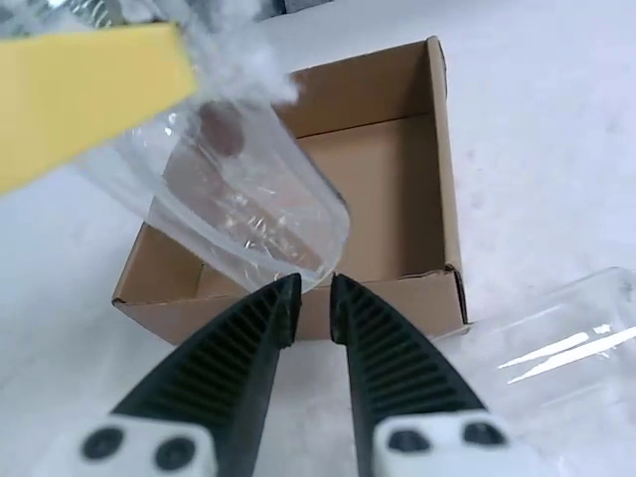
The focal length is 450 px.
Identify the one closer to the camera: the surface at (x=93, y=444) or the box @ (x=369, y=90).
the surface at (x=93, y=444)
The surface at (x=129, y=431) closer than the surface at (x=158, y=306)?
yes
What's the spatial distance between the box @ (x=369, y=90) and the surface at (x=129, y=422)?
~0.27m
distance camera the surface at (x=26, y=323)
~0.31m
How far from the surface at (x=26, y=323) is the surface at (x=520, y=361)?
~0.31m
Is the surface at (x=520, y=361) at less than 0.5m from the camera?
yes
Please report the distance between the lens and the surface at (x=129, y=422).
~0.08m
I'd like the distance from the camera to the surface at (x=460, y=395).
~0.09m
